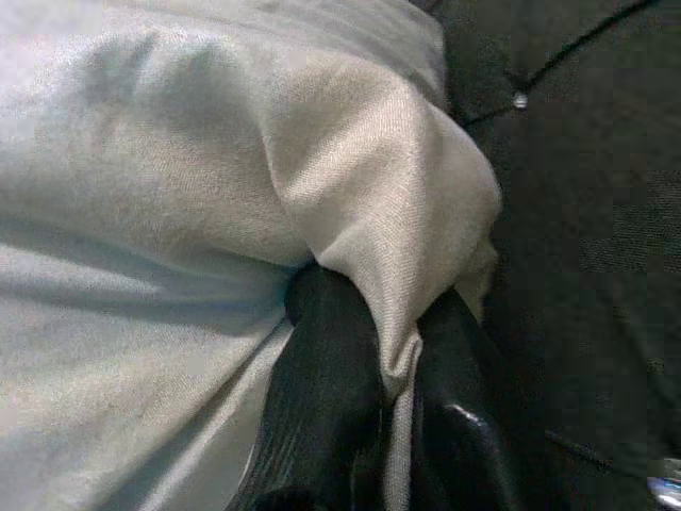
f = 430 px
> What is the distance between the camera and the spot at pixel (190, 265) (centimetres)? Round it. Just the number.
8
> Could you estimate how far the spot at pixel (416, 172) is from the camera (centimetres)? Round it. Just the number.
7
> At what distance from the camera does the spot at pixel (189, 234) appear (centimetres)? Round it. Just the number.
8
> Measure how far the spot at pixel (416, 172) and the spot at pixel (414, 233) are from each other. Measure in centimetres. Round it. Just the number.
1
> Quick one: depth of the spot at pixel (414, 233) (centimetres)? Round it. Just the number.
7
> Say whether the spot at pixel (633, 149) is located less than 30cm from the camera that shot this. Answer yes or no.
yes
